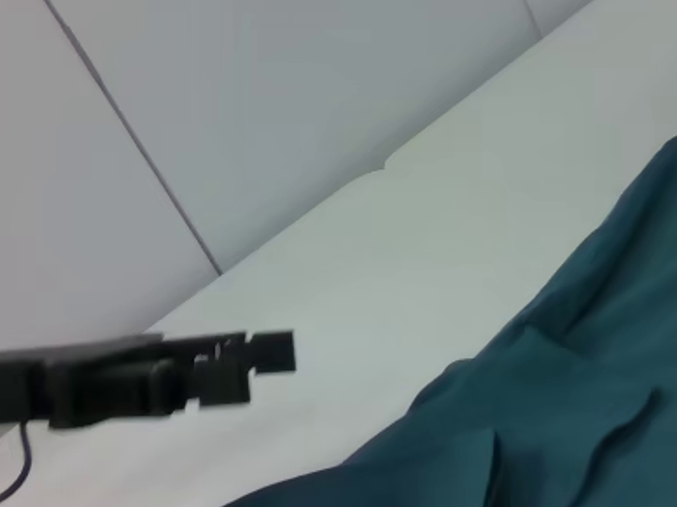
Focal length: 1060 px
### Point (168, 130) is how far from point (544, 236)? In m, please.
0.35 m.

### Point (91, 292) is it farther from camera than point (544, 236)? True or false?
True.

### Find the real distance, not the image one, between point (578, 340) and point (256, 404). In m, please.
0.22 m.

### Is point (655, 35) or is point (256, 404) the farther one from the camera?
Point (655, 35).

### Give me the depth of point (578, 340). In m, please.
0.51 m.

